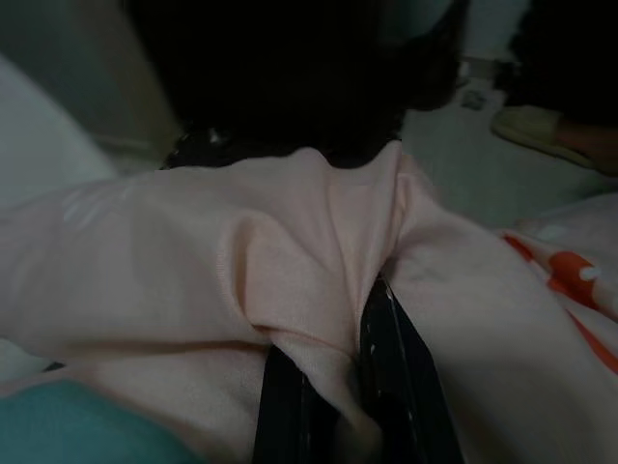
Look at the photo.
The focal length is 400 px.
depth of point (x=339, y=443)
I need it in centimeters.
The camera is 6.9 centimeters from point (x=339, y=443).
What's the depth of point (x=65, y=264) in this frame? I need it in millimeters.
Depth: 129 millimeters.
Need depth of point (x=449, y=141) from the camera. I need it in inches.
It's 38.4 inches away.
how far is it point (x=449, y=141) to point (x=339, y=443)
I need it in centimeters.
Roughly 99.8 centimeters in a straight line.
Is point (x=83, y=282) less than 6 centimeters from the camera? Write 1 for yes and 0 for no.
0
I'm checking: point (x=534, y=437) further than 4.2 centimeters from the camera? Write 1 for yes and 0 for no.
1
